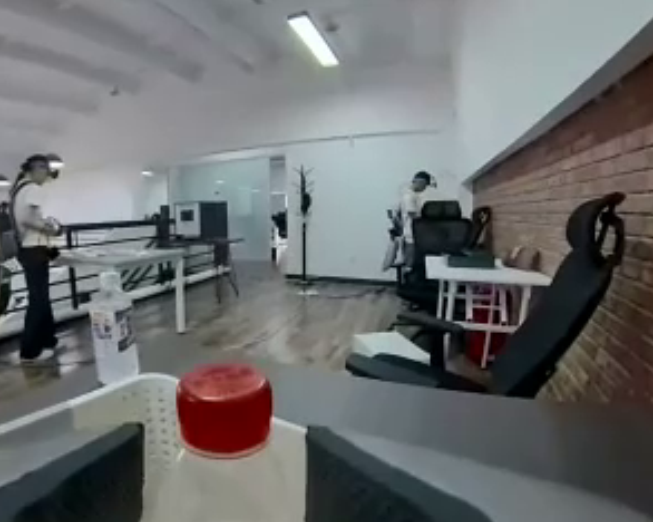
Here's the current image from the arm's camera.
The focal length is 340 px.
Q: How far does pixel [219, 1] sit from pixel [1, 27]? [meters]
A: I'd say 2.858m.
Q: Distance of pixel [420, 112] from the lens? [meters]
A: Depth: 4.526m.
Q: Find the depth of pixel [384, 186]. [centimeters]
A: The camera is 480.4cm from pixel [384, 186].
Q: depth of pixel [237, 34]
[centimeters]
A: 396.5cm from the camera.
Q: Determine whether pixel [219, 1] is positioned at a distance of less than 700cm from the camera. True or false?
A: True
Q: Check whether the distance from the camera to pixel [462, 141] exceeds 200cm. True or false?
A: True
